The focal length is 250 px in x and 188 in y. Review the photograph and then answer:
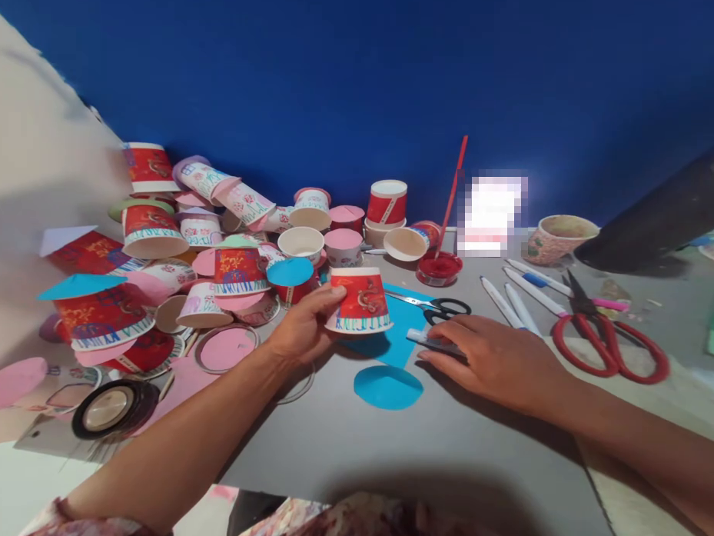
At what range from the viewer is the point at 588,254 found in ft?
1.357

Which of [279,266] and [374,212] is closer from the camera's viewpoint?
[279,266]

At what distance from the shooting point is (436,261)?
0.400 m

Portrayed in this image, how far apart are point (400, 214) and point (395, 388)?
31.6 cm

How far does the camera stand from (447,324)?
27.1 centimetres

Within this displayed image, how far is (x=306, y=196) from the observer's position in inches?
15.28

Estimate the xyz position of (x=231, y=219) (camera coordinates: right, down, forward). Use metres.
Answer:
(-0.223, -0.114, 0.421)

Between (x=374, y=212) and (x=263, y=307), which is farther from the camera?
(x=374, y=212)

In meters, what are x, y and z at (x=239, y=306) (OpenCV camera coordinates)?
(-0.148, 0.065, 0.300)

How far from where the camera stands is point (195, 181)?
1.143 feet

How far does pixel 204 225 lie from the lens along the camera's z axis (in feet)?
1.189

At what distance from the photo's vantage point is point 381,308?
260 mm

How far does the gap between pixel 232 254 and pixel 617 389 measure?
46.5 cm

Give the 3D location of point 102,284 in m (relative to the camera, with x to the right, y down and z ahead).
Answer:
(-0.263, 0.023, 0.235)

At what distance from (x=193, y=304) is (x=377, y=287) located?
24.5 cm

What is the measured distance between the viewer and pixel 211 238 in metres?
0.365

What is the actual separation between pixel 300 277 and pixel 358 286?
0.329 feet

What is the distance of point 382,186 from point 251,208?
0.203 m

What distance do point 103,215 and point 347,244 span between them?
33.5 centimetres

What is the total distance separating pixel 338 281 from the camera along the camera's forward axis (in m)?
0.257
